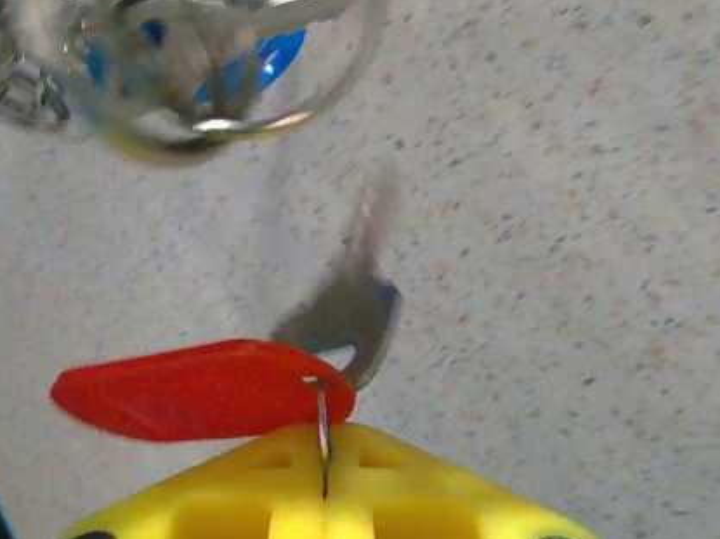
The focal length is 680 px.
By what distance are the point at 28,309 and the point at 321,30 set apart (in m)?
0.310

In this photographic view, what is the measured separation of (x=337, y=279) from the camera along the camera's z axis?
0.282 m

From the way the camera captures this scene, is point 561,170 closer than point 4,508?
Yes

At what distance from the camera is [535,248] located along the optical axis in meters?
0.229

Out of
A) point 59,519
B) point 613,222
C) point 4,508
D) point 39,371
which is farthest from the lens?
point 4,508

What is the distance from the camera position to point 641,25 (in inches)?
7.54

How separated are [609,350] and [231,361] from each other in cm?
17.1

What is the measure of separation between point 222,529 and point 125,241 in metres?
0.312

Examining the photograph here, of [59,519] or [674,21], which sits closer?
[674,21]

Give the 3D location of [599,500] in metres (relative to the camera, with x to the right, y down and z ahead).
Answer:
(0.081, 0.078, 0.242)

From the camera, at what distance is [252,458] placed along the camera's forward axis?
0.081 meters

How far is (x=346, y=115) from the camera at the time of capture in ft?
0.843

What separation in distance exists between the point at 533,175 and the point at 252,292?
14.7cm

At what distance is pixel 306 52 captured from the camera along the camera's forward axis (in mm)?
260

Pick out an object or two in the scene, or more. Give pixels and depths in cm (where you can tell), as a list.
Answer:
- red-headed key [195, 387]: 8.8 cm
- keyring [320, 408]
- blurred silvery blade [349, 305]: 28.2 cm
- blue-headed key [269, 61]

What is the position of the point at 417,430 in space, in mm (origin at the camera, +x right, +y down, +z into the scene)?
(23, 65, 280)

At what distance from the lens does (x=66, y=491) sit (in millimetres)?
481

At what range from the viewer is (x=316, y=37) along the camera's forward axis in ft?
0.836
